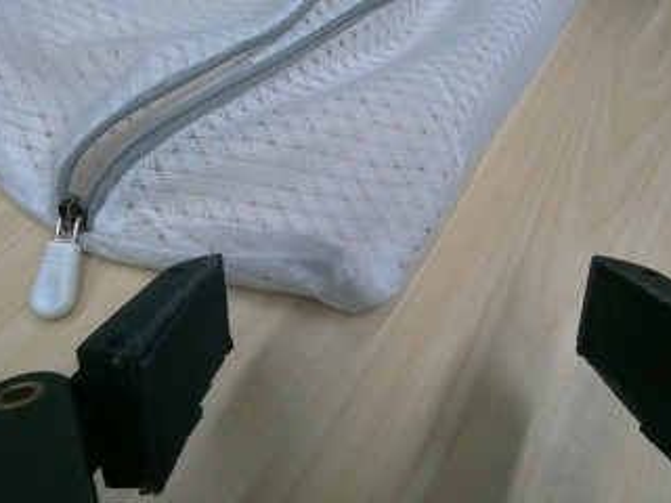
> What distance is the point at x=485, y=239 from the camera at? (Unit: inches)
5.3 in
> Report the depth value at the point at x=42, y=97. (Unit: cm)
15.5 cm
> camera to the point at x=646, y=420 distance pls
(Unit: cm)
7.6 cm
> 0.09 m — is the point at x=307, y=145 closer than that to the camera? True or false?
False
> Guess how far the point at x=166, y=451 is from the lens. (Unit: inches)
2.6 in
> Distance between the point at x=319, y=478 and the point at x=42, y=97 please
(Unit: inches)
5.8 in
